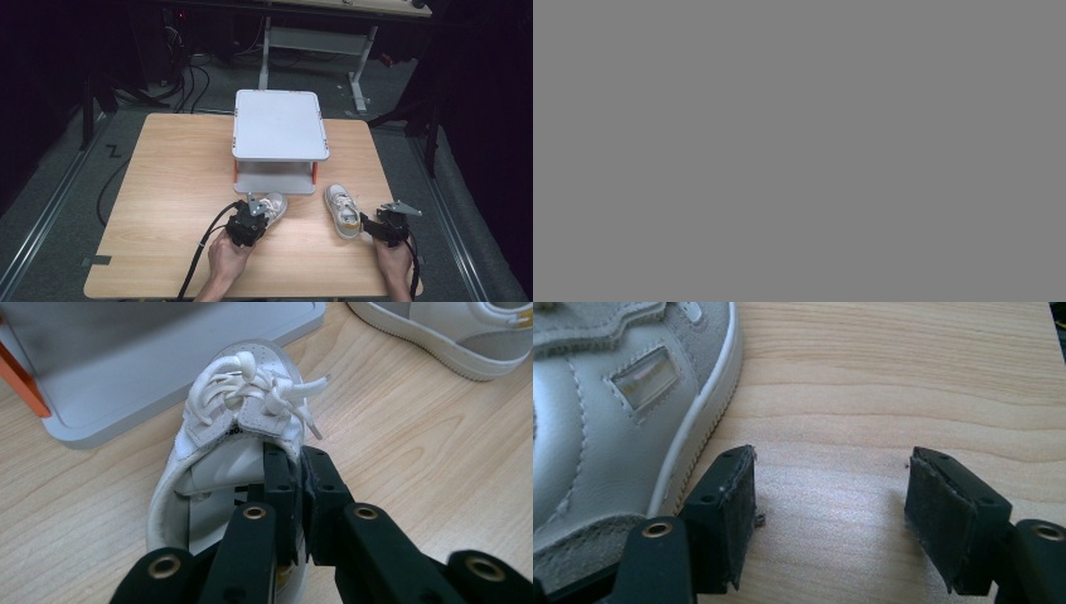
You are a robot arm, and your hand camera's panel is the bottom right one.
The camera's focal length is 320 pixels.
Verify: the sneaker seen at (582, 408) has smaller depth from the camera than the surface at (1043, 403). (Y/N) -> Y.
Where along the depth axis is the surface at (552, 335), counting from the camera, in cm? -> ~6.3 cm.
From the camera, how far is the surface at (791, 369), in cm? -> ~14.0 cm.
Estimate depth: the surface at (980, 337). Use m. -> ~0.151 m.
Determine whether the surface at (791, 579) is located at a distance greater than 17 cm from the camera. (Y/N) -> N.
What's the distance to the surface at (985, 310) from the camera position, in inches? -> ~6.4 in.
